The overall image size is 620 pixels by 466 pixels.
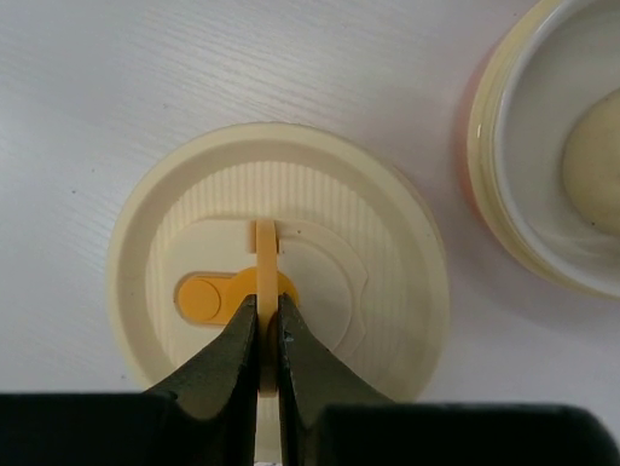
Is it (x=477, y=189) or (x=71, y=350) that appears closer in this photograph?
(x=477, y=189)

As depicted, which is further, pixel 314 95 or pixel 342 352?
pixel 314 95

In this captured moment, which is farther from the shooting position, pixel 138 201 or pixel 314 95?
pixel 314 95

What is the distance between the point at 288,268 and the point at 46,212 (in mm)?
155

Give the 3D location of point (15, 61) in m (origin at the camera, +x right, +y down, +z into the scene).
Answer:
(-0.145, -0.084, 0.223)

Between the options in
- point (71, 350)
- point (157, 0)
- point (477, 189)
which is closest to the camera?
point (477, 189)

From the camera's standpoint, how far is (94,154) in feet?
0.746

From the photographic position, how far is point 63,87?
22.3cm

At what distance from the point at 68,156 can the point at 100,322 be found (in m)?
0.087

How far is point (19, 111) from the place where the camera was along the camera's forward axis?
0.746ft

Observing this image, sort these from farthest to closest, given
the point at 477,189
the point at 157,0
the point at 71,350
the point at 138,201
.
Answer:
the point at 71,350 > the point at 157,0 > the point at 477,189 > the point at 138,201

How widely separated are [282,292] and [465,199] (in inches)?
4.20

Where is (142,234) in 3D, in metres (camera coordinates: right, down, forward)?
(-0.057, 0.000, 0.157)

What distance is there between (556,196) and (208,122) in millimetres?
153

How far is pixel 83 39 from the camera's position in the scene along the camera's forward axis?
21.8 cm

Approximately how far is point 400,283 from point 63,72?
0.618 ft

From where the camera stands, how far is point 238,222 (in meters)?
0.153

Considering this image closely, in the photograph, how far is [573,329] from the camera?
0.221 m

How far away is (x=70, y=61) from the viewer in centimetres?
22.1

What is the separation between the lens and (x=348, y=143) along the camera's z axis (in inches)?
5.65

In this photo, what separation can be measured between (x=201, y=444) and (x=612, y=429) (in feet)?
0.823

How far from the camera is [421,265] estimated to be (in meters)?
0.150

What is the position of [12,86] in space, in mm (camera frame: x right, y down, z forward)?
(-147, -73, 226)
